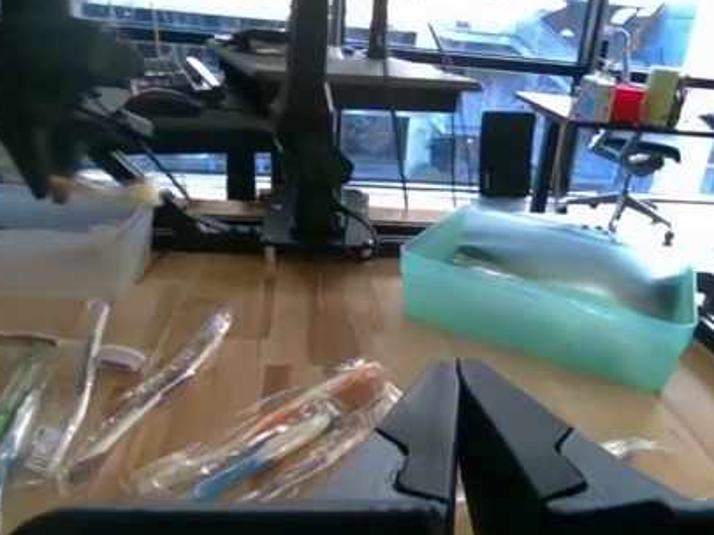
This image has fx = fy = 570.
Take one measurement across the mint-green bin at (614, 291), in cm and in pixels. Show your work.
True size ≈ 25.4 cm
Edge pixels: (405, 248), (694, 330)
Size in pixels = √((694 − 405)² + (330 − 248)²) = 300 px
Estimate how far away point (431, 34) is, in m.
3.359
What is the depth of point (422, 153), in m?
3.608
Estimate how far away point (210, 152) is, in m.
0.957
